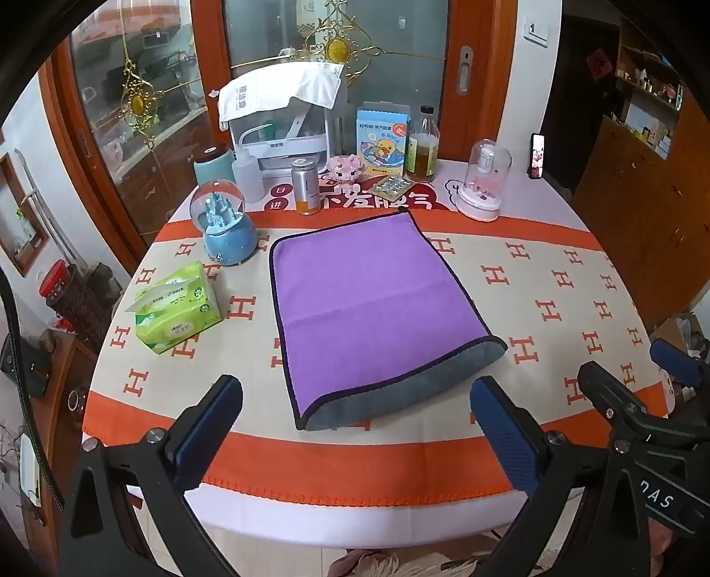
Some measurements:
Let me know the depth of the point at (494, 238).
roughly 50.5 centimeters
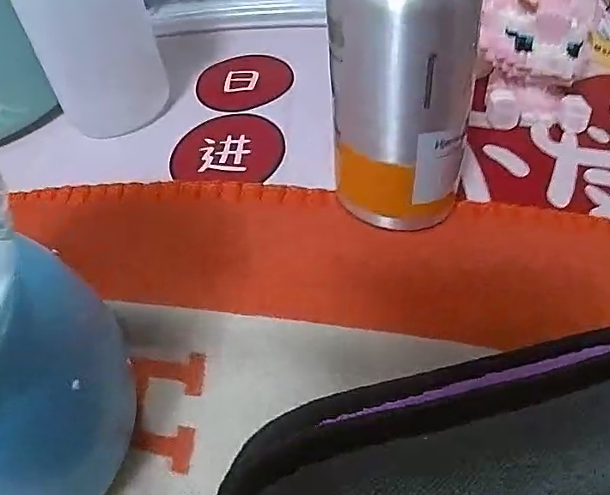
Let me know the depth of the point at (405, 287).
roughly 19.5 centimeters
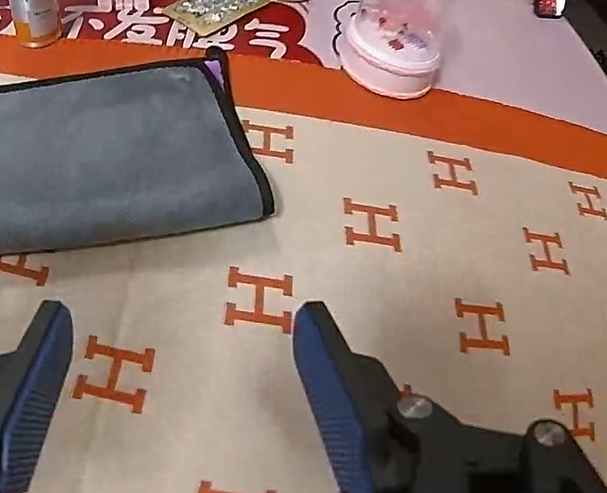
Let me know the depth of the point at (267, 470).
roughly 28.0 centimeters
